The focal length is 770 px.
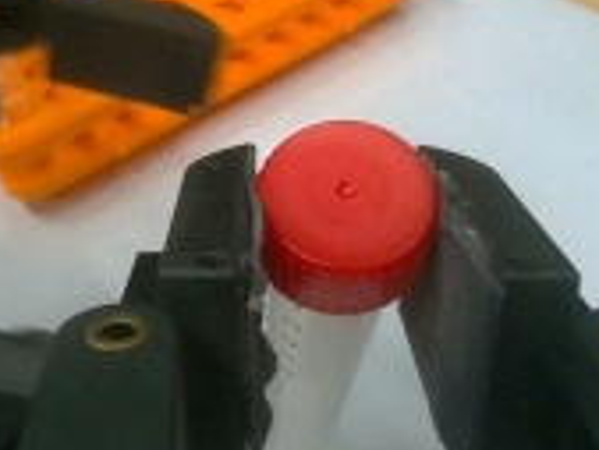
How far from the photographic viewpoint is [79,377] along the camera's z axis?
63 mm

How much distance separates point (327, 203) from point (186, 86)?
0.120 m

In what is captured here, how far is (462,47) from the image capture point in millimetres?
397

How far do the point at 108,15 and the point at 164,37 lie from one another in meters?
0.014

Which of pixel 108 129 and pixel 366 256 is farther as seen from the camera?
pixel 108 129

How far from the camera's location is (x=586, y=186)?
1.080 ft

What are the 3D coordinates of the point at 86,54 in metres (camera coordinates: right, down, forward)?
(-0.051, -0.041, 0.178)

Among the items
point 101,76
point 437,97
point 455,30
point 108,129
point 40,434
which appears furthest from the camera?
point 455,30

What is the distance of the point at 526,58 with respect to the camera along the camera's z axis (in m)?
0.388

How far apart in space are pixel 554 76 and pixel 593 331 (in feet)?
1.091

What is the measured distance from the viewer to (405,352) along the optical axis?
28.4 cm

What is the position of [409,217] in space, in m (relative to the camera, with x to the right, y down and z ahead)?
(0.011, -0.001, 0.079)

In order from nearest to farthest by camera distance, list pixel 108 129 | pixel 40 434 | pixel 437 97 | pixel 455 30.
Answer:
pixel 40 434 < pixel 108 129 < pixel 437 97 < pixel 455 30

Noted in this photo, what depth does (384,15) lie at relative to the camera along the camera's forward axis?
1.382 feet

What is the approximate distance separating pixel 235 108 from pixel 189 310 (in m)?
0.323

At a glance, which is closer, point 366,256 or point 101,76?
point 366,256

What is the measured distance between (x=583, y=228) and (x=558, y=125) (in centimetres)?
6.1

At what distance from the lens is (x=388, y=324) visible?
292 millimetres

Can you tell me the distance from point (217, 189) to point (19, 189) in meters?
0.275

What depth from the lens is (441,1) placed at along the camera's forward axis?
0.427m

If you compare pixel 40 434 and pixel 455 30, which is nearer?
pixel 40 434

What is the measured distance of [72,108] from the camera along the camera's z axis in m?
0.320

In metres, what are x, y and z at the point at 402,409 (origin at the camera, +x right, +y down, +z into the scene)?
(0.035, 0.063, 0.271)
